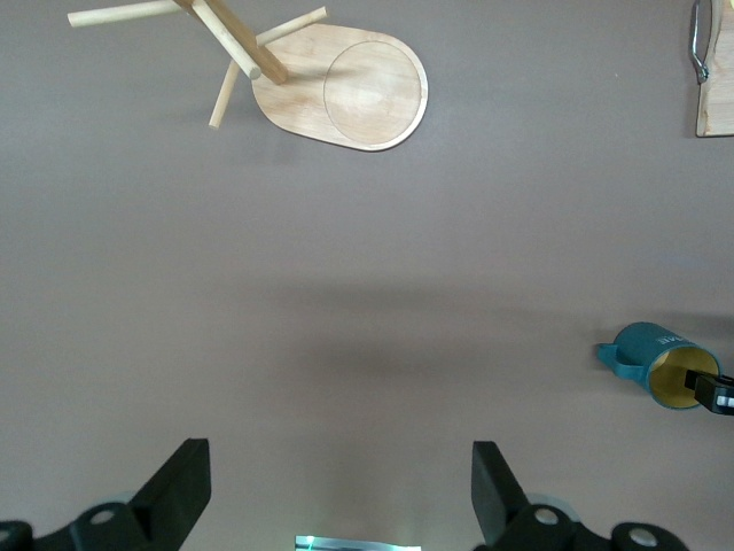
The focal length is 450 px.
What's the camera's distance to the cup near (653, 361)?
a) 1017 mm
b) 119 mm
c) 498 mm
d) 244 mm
c
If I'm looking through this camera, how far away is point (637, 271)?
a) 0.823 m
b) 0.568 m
b
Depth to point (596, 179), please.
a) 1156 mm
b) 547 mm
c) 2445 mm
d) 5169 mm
b
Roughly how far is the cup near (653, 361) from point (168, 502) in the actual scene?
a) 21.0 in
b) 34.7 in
a
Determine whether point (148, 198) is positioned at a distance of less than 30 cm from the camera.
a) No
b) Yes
a
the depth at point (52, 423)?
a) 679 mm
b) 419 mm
a
